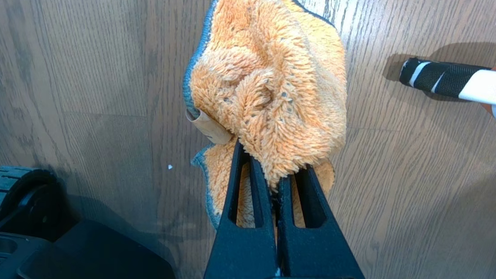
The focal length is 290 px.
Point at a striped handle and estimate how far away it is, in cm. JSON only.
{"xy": [435, 77], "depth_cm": 31.6}
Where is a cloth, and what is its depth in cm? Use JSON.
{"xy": [252, 29], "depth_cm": 12.8}
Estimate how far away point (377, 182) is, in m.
0.46
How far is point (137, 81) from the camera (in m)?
0.41
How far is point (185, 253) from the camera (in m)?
0.53
